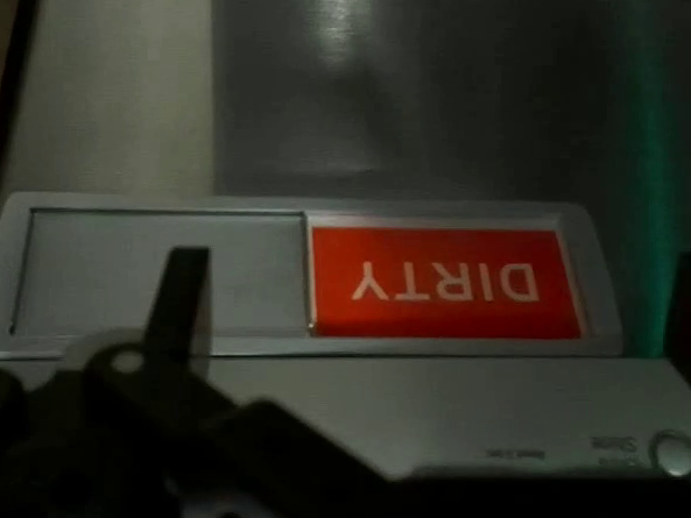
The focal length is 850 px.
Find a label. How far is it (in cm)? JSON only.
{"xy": [408, 283], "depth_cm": 24.5}
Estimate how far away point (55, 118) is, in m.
0.272
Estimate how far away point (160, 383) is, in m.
0.110
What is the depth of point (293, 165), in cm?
26.8
